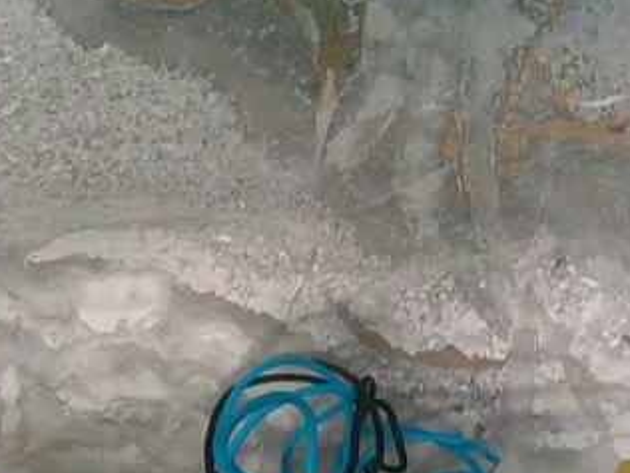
The point at (489, 348) sits 18 centimeters from the camera.
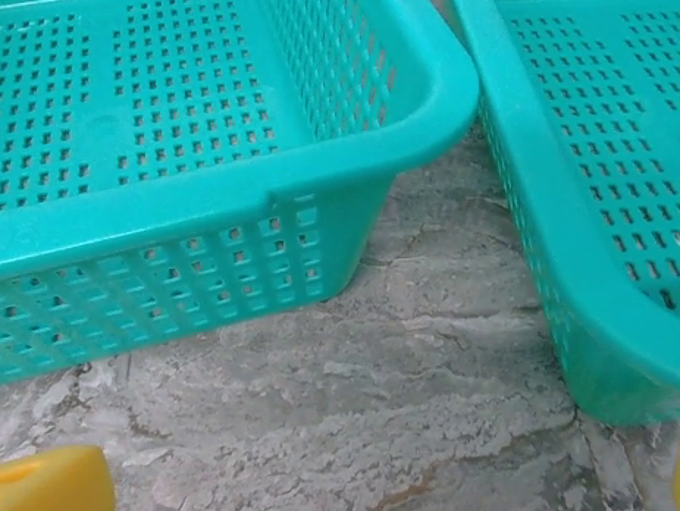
The point at (165, 52) sits 35 centimeters from the camera.
